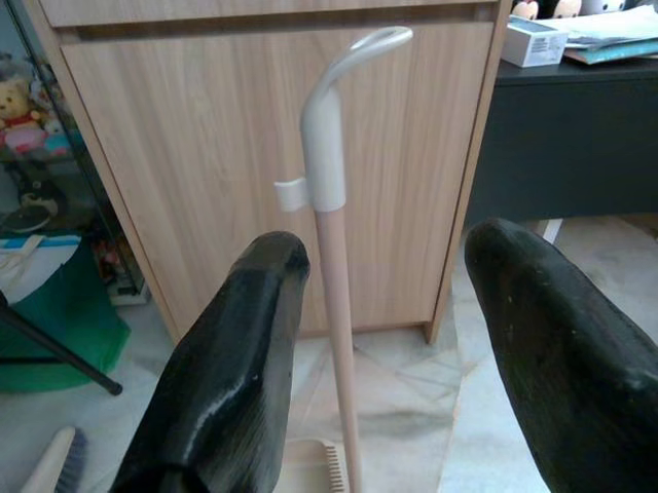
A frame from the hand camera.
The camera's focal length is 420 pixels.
Question: Can you tell if the white hooked grip at x=335, y=122 is more than 10 cm away from the camera?
Answer: Yes

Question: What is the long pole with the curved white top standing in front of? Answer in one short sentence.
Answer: It is standing in front of a wooden cabinet.

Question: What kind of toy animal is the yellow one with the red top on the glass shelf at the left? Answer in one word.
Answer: Bear

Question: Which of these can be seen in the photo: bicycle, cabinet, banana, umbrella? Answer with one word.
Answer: Cabinet

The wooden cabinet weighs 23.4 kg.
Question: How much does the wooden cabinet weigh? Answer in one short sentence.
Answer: The wooden cabinet weighs 23.4 kg.

